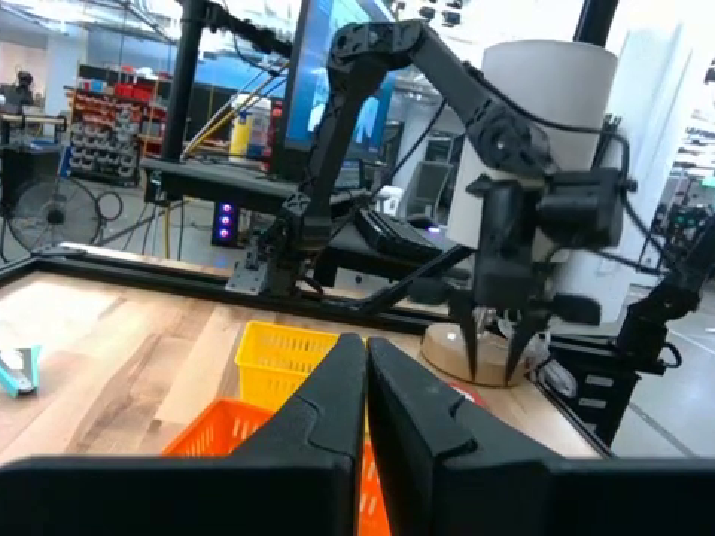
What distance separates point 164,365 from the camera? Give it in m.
0.51
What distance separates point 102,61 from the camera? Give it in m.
4.04
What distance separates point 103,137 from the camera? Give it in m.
3.97
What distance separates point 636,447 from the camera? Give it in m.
2.39
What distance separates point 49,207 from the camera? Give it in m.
3.08
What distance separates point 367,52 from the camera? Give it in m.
0.59
